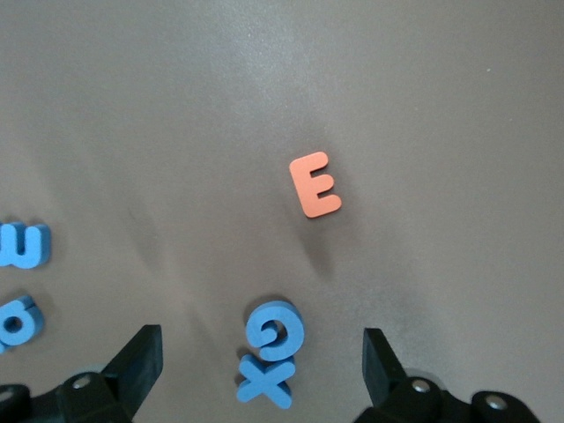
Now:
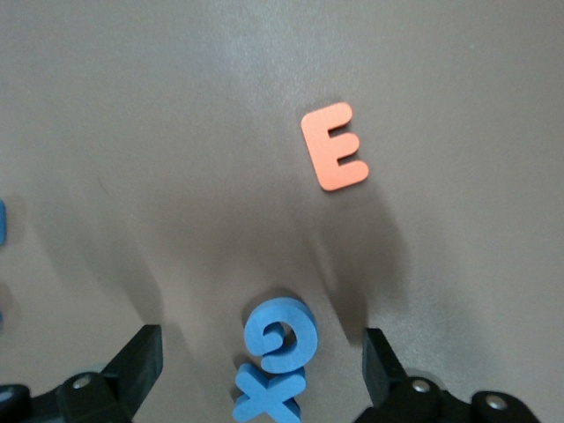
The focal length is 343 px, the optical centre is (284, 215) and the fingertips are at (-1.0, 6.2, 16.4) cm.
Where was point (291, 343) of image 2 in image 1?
[283, 337]
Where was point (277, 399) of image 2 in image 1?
[272, 382]
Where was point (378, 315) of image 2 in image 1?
[351, 313]
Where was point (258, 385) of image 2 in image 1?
[258, 371]
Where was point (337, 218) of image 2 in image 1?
[318, 238]
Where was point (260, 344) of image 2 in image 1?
[259, 338]
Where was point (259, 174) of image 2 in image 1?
[257, 204]
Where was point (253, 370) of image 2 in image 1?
[253, 359]
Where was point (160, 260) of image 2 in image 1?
[177, 272]
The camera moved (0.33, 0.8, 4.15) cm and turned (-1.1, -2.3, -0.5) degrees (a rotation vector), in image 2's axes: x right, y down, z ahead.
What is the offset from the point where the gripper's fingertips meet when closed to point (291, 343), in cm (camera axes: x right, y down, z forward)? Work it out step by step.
Match in image 1: (283, 337)
Lens distortion: small
Without the rotation = (283, 337) rotated by (1.1, 2.3, 0.5) degrees = (296, 330)
Disparity in y = 330 - 343 = -13 px
Pixels from centre = 330 - 215 = 115 px
Depth = (focal length * move down - pixels from centre * move ahead) / disparity = (343 * 0.8 - 115 * 4.15) / (-13) = (274.4 - 477.25) / (-13) = -202.85 / (-13) = 15.6 cm
Right of the camera = (x - centre x) * depth / focal length = (291 - 284) * 15.6 / 343 = 0.3 cm
Down from the camera = (y - centre y) * depth / focal length = (343 - 215) * 15.6 / 343 = 5.8 cm
Offset = (right, down, depth) - fingertips = (0.3, 5.8, 15.6) - (-1.0, 6.2, 16.4) = (1.3, -0.4, -0.8) cm
If I closed now, would that point be between the fingertips? yes
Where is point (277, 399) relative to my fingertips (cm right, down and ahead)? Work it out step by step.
Match in image 1: (272, 382)
Lens distortion: small
Without the rotation = (272, 382) rotated by (1.1, 2.3, 0.5) degrees = (284, 374)
Disparity in y = 374 - 399 = -25 px
Pixels from centre = 374 - 215 = 159 px
Depth = (focal length * move down - pixels from centre * move ahead) / disparity = (343 * 0.8 - 159 * 4.15) / (-25) = (274.4 - 659.85) / (-25) = -385.45 / (-25) = 15.4 cm
Right of the camera = (x - centre x) * depth / focal length = (277 - 284) * 15.4 / 343 = -0.3 cm
Down from the camera = (y - centre y) * depth / focal length = (399 - 215) * 15.4 / 343 = 8.3 cm
Offset = (right, down, depth) - fingertips = (-0.3, 8.3, 15.4) - (-1.0, 6.2, 16.4) = (0.7, 2.1, -1.0) cm
If I closed now, would that point be between the fingertips? no
